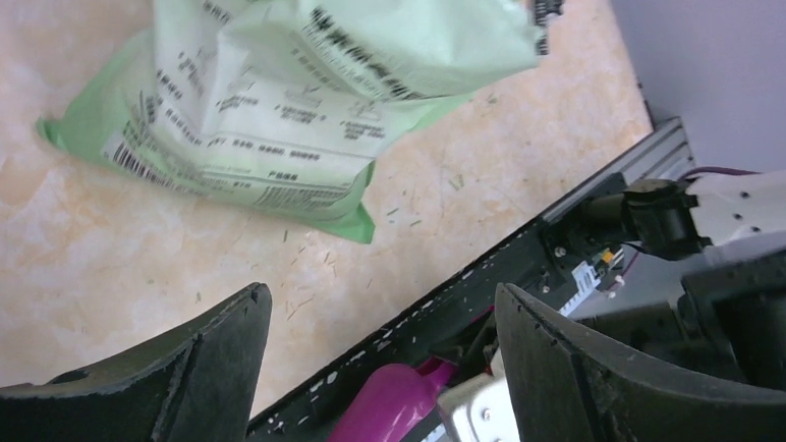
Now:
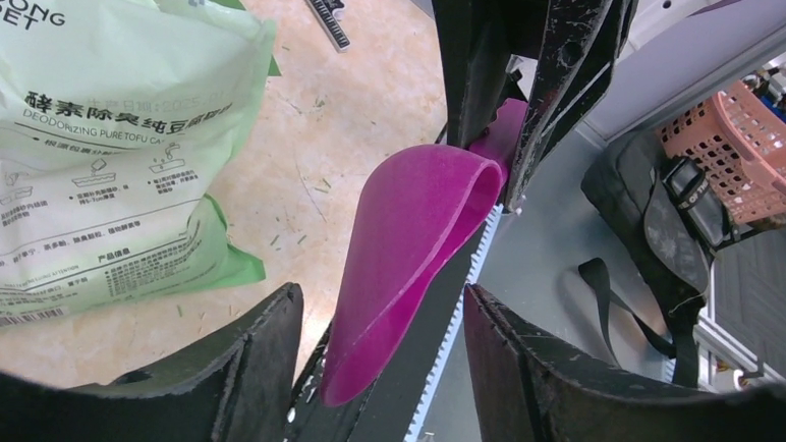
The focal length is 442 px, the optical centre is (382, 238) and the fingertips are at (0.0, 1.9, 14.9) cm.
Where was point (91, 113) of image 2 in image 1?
[353, 50]
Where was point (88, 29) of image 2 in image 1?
out of view
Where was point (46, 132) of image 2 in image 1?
[308, 51]
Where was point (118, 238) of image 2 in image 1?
[294, 163]
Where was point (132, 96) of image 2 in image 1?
[402, 56]
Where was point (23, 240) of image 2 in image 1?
[222, 128]
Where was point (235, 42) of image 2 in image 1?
[523, 58]
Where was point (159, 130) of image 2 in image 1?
[396, 93]
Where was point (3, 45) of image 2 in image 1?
out of view
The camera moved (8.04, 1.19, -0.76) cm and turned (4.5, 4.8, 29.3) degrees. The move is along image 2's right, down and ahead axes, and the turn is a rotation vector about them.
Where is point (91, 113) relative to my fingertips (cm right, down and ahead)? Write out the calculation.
Same point in image 1: (353, 50)
Lens distortion: small
With the camera's turn undone = (353, 50) rotated by (-4.5, -4.8, -29.3) degrees = (239, 132)
Shift in x = 239 - 91 = 148 px
Pixels from centre = 239 - 382 = -143 px
Depth = (focal length · move right - pixels from centre · move ahead) / shift = (442 · 8.04 - (-143) · (-0.76)) / 148 = (3553.68 - 108.68) / 148 = 3445 / 148 = 23.3 cm
Right of the camera ≈ -15.6 cm
Down from the camera ≈ -6.6 cm
Offset = (right, down, depth) - fingertips = (-15.6, -6.6, 23.3) - (0.0, 1.9, 14.9) = (-15.6, -8.5, 8.4) cm
Would closing now pinch that exact spot? no
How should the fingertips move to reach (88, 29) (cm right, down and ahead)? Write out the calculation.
Same point in image 1: out of view, so can't triangulate
Estimated depth ≈ 21.5 cm
Right of the camera ≈ -14.5 cm
Down from the camera ≈ -10.4 cm
Offset = (right, down, depth) - fingertips = (-14.5, -10.4, 21.5) - (0.0, 1.9, 14.9) = (-14.5, -12.3, 6.6) cm
Would closing now pinch that exact spot? no
